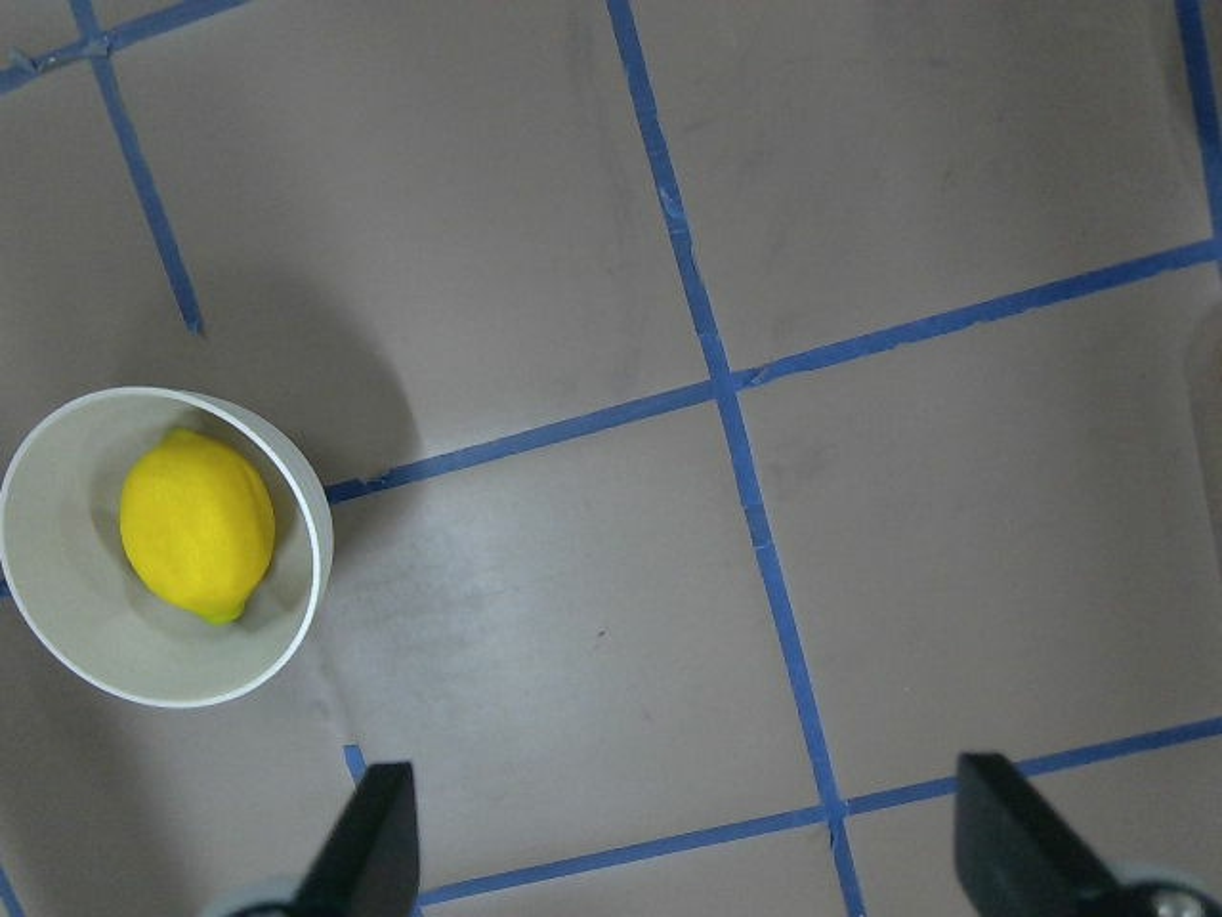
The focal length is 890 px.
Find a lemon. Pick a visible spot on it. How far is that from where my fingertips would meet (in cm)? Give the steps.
Where the fingertips would meet: at (680, 778), depth ≈ 16.0 cm
Lemon: at (197, 520), depth ≈ 40.3 cm
Ahead = object depth - fingertip depth = 40.3 - 16.0 = 24.3 cm
Right of the fingertips ≈ -20.1 cm
Down from the fingertips ≈ -2.9 cm
Distance = sqrt(ahead^2 + right^2 + down^2) = sqrt(24.3^2 + (-20.1)^2 + (-2.9)^2) = 31.7 cm
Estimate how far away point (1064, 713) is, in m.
0.456
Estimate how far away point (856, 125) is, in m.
0.402
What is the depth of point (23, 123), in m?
0.427
